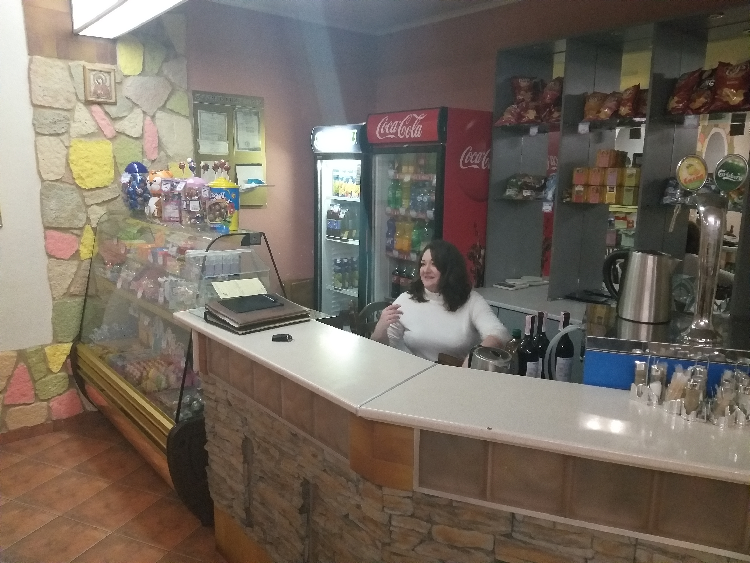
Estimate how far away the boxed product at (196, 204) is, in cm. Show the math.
Endpoints: (195, 177), (195, 225)
True size ~ 25.3 cm
Size in pixels = 225 - 177 = 48 px
Focal length ~ 560 px
Distance from the camera = focal length * true size / size in pixels = 560 * 25.3 / 48 = 295.2 cm
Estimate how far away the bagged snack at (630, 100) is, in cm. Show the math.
Endpoints: (631, 86), (626, 117)
True size ~ 16.8 cm
Size in pixels = sqrt((631 - 626)**2 + (117 - 86)**2) = 31 px
Distance from the camera = focal length * true size / size in pixels = 560 * 16.8 / 31 = 303.5 cm
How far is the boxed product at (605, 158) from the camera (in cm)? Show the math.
Endpoints: (595, 158), (616, 158)
True size ~ 11.8 cm
Size in pixels = 616 - 595 = 21 px
Distance from the camera = focal length * true size / size in pixels = 560 * 11.8 / 21 = 314.7 cm
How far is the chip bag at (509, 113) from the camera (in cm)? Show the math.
Endpoints: (495, 125), (524, 102)
True size ~ 23.5 cm
Size in pixels = sqrt((524 - 495)**2 + (125 - 102)**2) = 37 px
Distance from the camera = focal length * true size / size in pixels = 560 * 23.5 / 37 = 355.7 cm
